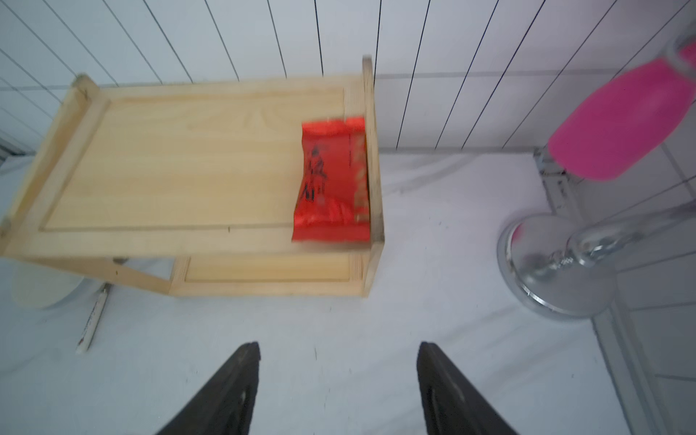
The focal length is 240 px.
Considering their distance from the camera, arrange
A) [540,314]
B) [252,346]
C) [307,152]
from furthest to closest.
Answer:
[540,314] → [307,152] → [252,346]

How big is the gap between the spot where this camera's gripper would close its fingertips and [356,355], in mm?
276

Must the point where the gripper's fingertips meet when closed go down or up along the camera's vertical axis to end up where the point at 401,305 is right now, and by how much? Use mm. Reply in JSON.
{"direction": "down", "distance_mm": 71}

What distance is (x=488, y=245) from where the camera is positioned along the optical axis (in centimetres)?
39.1

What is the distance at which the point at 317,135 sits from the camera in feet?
0.66

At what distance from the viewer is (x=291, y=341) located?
0.35 metres

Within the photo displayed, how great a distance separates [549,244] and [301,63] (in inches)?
17.59

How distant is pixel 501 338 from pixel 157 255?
16.37 inches

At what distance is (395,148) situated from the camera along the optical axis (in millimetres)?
486

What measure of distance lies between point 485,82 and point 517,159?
6.48 inches

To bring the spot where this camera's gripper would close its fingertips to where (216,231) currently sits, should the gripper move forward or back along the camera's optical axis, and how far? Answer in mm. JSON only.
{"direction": "forward", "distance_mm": 96}

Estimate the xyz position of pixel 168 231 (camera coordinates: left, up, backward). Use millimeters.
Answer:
(136, -10, -194)

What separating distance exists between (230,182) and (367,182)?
0.398 feet

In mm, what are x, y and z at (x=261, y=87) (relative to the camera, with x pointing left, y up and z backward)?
(80, 127, -255)

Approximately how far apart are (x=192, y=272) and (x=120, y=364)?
0.15m

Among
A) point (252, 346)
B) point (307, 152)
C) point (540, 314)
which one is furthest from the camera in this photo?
point (540, 314)

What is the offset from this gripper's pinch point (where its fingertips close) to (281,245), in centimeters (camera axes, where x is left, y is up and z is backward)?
(4.3, 3.2, -8.5)

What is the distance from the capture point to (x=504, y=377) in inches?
12.50

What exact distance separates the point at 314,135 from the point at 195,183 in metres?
0.11

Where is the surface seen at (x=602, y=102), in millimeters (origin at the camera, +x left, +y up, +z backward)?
(-270, 110, -248)

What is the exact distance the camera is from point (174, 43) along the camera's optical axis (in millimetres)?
341

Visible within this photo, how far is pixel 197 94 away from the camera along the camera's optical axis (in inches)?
10.06

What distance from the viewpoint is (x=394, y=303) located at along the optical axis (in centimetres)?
36.3

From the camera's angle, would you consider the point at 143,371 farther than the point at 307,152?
Yes

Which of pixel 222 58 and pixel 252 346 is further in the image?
pixel 222 58

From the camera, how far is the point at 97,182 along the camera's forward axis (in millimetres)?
220

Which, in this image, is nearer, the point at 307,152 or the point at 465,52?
the point at 307,152
